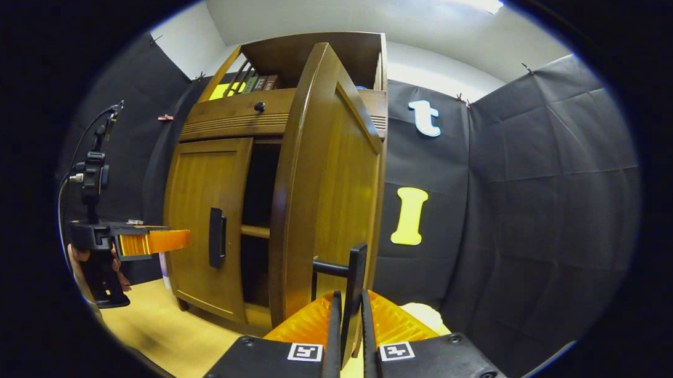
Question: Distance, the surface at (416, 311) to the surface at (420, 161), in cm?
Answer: approx. 79.5 cm

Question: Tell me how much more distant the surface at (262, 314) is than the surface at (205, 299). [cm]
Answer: approx. 7.5 cm

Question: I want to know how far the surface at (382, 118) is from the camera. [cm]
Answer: approx. 38.3 cm

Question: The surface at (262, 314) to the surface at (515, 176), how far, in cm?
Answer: approx. 112.8 cm

